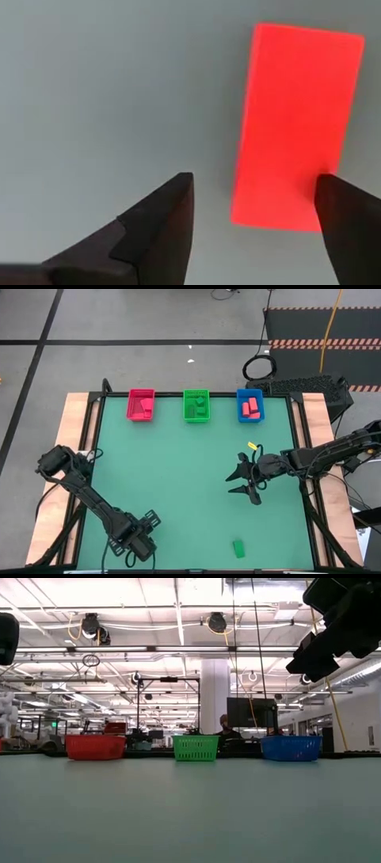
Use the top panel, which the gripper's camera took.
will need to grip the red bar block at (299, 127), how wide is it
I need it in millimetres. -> roughly 32 millimetres
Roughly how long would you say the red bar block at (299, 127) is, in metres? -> roughly 0.064 metres
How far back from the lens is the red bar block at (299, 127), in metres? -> roughly 0.112 metres
